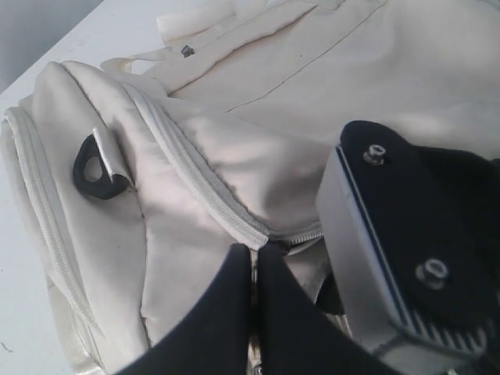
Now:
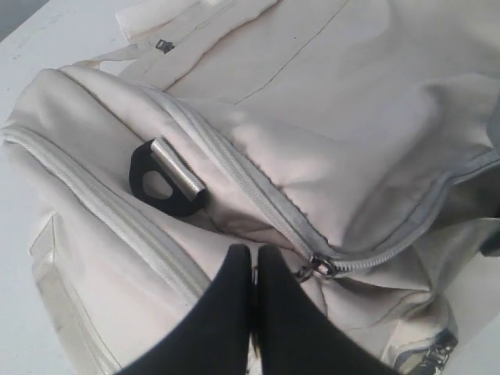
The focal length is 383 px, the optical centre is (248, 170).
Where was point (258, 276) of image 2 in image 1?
on the gripper
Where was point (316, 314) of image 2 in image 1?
on the gripper
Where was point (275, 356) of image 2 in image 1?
on the gripper
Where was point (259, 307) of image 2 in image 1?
on the gripper
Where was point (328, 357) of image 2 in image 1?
on the gripper
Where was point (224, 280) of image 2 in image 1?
on the gripper
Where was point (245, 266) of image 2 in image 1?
on the gripper
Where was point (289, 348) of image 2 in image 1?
on the gripper
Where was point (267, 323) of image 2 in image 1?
on the gripper
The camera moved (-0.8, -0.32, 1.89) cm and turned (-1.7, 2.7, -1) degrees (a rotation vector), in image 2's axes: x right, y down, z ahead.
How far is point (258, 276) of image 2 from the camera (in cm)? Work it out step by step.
Match in image 1: it moves with the camera, so can't triangulate
Estimated depth ≈ 9.7 cm
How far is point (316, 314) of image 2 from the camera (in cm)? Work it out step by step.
Match in image 1: it moves with the camera, so can't triangulate
Estimated depth ≈ 8.0 cm
